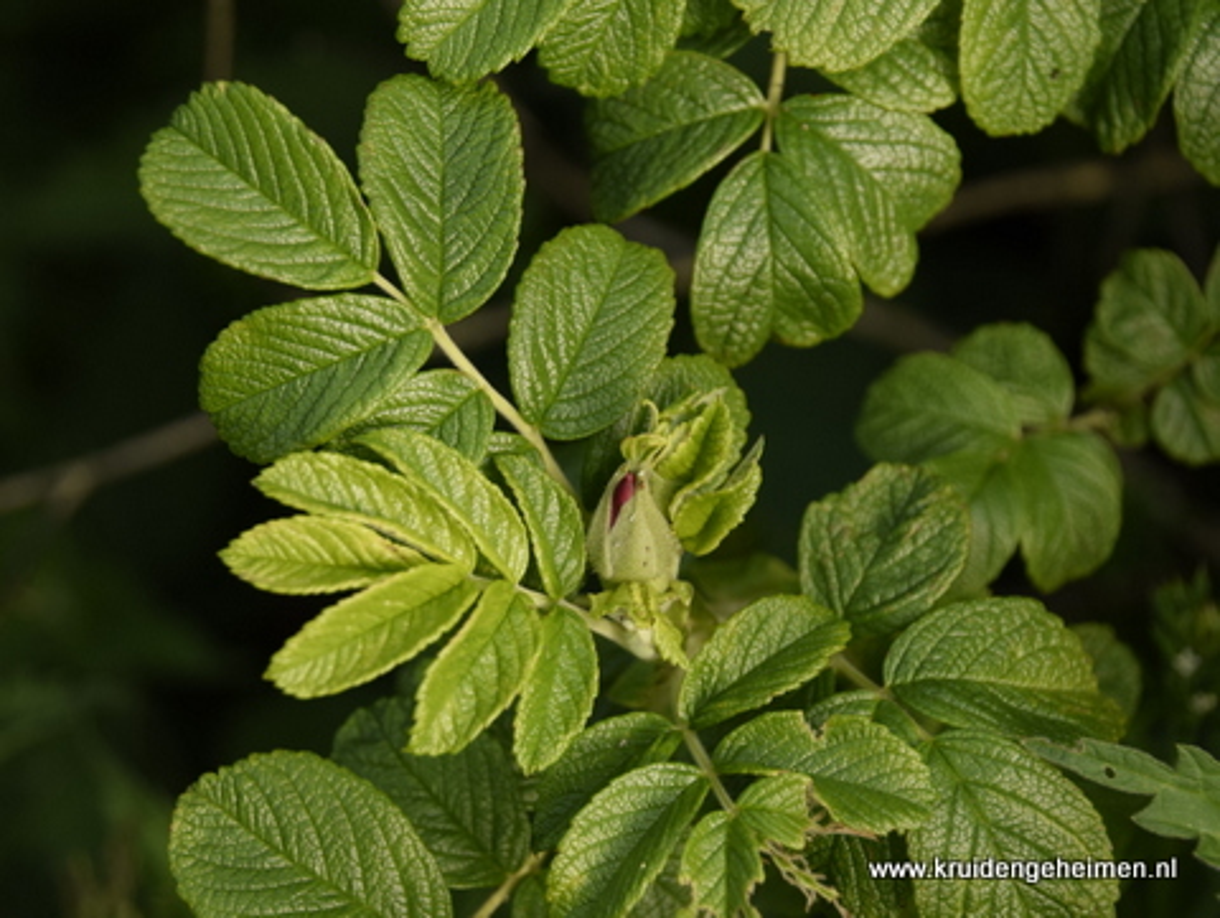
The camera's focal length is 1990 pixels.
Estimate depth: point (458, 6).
Approximately 12.2 inches

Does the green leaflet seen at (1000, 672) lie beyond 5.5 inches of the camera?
Yes

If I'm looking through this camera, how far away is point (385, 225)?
Approximately 12.4 inches

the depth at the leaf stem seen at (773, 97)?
Approximately 13.6 inches

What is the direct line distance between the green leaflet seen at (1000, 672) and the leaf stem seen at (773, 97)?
Approximately 4.2 inches

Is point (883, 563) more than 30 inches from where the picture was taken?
No

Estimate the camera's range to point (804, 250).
Approximately 13.3 inches

